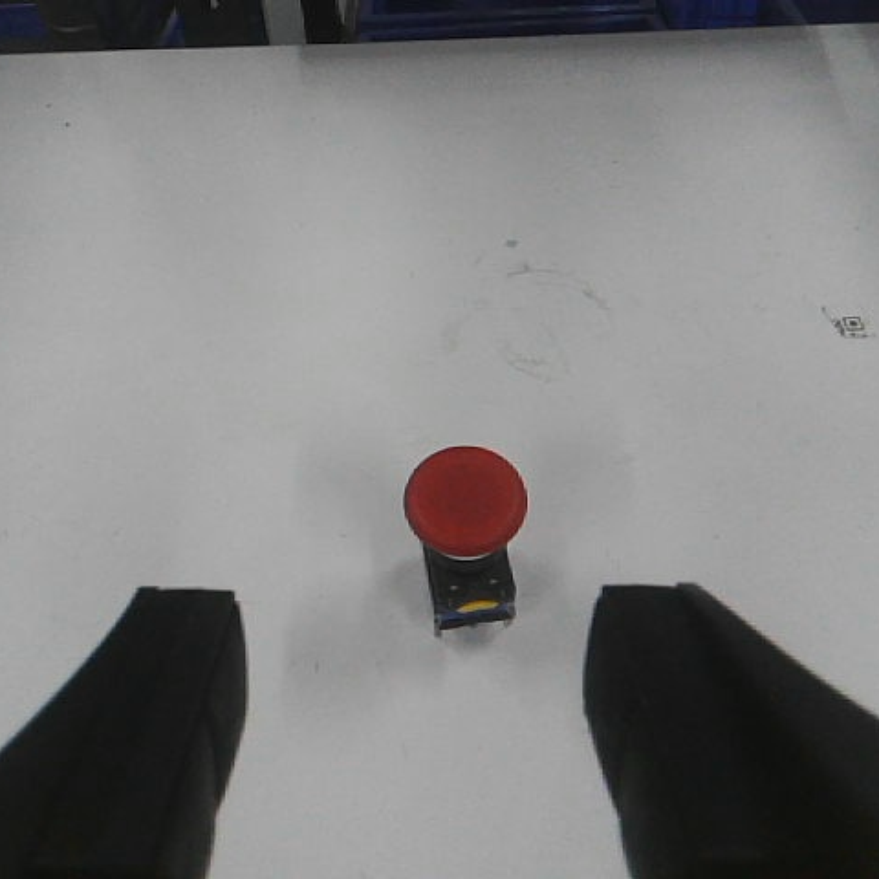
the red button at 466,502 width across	4 cm
